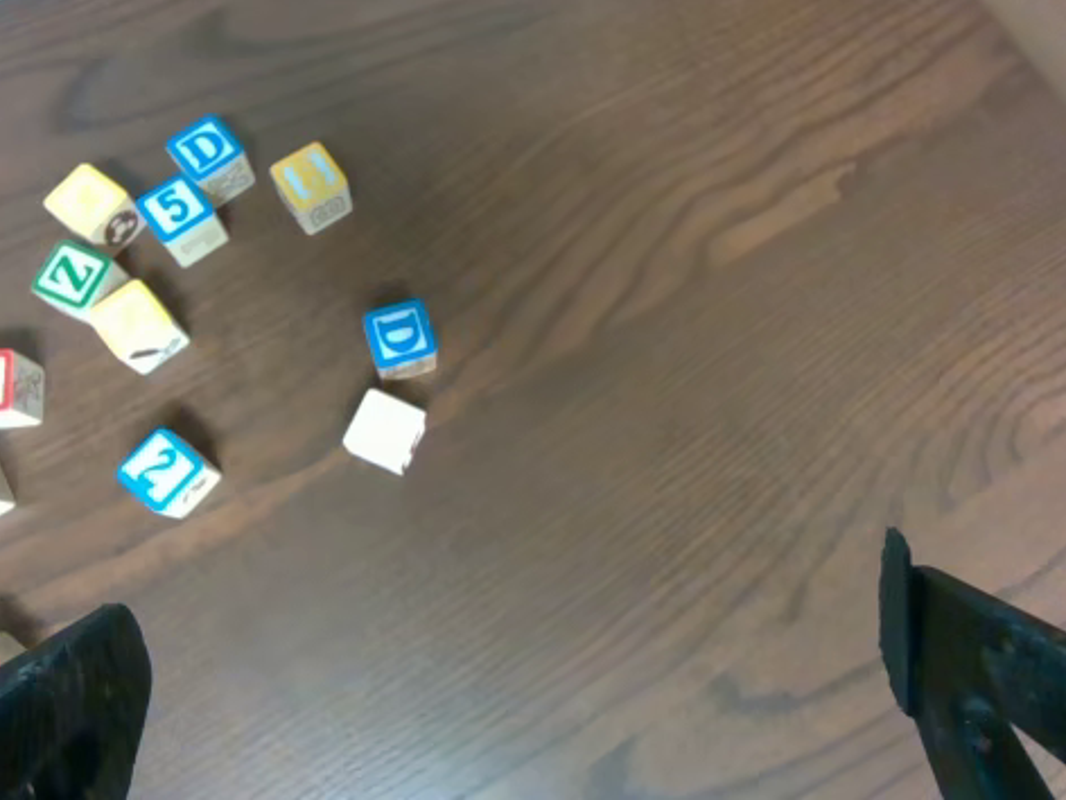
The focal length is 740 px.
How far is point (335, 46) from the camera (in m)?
0.452
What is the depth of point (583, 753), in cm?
35.3
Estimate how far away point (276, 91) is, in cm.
44.1
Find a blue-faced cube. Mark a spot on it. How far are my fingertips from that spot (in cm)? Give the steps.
Where the fingertips would meet: at (497, 659), depth ≈ 9.5 cm
Blue-faced cube: at (168, 475), depth ≈ 34.3 cm
Forward = object depth - fingertip depth = 34.3 - 9.5 = 24.8 cm
Right of the fingertips ≈ -15.5 cm
Down from the fingertips ≈ 0.5 cm
Total distance = √(forward² + right² + down²) = √(24.8² + (-15.5)² + 0.5²) = 29.2 cm
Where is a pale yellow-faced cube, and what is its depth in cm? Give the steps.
Pixel: (312, 188)
Opposite edges: (294, 155), (332, 221)
Apparent span = √((332 - 294)² + (221 - 155)²) = 76 px
Actual span ≈ 4.0 cm
Distance = focal length × actual span / apparent span = 740 × 4.0 / 76 = 38.9 cm
